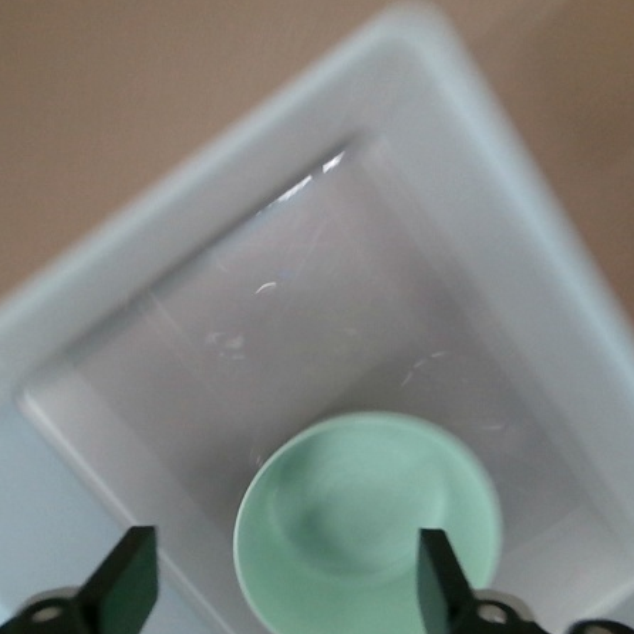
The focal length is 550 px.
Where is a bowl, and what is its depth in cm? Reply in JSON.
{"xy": [367, 532], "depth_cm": 29.5}
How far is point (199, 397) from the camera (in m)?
0.28
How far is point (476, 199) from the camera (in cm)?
24.0
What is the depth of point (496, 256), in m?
0.27
